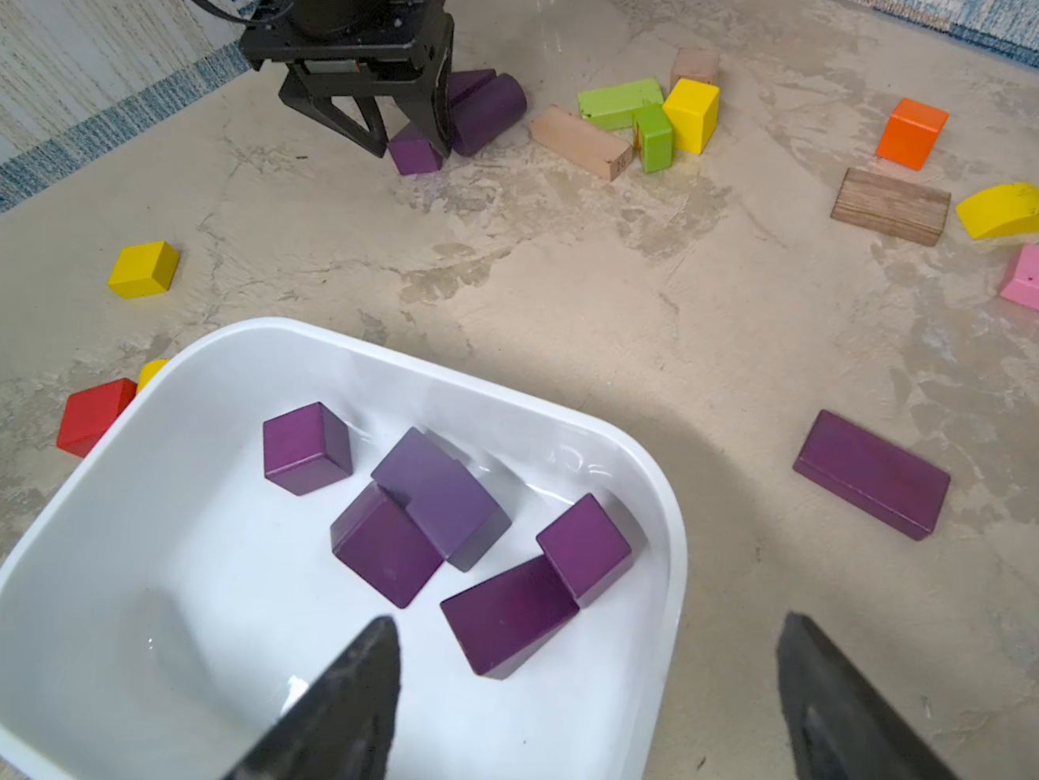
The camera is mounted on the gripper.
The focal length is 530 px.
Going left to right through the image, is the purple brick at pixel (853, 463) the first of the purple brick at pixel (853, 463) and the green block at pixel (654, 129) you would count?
No.
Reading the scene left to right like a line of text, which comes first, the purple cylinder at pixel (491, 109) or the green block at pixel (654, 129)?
The purple cylinder.
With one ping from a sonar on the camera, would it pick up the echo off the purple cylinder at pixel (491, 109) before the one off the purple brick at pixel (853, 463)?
No.
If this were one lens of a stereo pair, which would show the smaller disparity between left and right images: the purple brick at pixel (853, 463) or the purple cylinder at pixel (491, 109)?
The purple cylinder.
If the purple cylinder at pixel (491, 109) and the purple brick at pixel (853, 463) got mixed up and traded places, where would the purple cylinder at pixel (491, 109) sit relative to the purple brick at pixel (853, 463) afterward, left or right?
Right.
